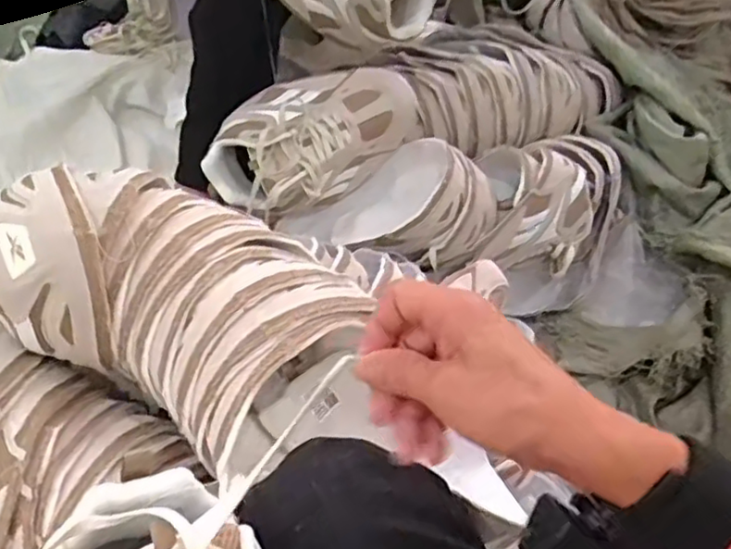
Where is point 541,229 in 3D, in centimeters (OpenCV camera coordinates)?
(23.3, -6.0, 86.2)

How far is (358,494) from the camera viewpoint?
0.336m

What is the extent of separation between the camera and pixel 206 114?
90.4cm

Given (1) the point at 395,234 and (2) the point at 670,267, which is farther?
(2) the point at 670,267

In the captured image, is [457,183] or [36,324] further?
[457,183]

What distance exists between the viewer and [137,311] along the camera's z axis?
18.14 inches

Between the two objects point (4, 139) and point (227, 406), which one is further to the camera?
point (4, 139)

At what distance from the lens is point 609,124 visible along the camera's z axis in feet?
3.258

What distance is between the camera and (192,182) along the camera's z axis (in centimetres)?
92.2

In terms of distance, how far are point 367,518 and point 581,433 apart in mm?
125

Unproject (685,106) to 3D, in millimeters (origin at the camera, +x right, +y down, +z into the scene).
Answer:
(453, -239, 931)

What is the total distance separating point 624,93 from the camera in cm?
103.2

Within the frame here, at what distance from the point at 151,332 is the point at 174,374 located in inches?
1.55

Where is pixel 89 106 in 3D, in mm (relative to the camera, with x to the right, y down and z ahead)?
(-447, -271, 1048)

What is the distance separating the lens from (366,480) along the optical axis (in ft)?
1.121

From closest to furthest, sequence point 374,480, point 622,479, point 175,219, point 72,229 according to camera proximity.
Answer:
point 622,479 < point 374,480 < point 72,229 < point 175,219

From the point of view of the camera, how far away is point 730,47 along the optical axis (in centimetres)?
108.9

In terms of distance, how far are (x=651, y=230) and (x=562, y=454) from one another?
0.749 meters

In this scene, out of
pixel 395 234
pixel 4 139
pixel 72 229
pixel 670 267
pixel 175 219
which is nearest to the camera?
pixel 72 229

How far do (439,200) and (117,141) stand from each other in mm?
564

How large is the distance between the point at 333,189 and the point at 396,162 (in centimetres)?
9.4

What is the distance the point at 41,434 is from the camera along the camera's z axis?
429mm

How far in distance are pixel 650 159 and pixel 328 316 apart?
0.683 metres
